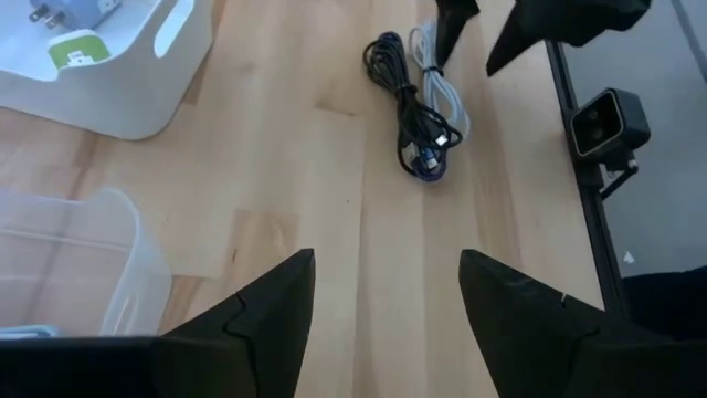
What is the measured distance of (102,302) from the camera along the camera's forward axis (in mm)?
208

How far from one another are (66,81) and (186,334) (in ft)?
0.687

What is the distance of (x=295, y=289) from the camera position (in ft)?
0.270

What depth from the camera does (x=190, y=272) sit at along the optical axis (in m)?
0.224

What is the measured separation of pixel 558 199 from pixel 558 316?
0.279 metres

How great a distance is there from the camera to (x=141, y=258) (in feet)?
0.712

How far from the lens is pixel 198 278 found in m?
0.224

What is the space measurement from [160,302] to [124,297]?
0.064ft

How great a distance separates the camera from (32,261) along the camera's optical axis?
8.33 inches

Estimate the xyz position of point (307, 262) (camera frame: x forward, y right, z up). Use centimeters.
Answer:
(9.5, -1.3, -1.6)

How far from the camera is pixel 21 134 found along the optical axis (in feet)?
0.779

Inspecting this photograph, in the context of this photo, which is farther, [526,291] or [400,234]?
[400,234]

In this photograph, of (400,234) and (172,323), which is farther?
(400,234)

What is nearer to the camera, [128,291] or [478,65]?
[128,291]

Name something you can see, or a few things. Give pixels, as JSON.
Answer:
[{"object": "clear bin", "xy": [66, 254]}]

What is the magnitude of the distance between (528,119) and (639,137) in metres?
0.088

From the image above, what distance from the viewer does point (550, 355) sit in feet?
0.211

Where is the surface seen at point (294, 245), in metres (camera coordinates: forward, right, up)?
(0.244, -0.043, -0.029)
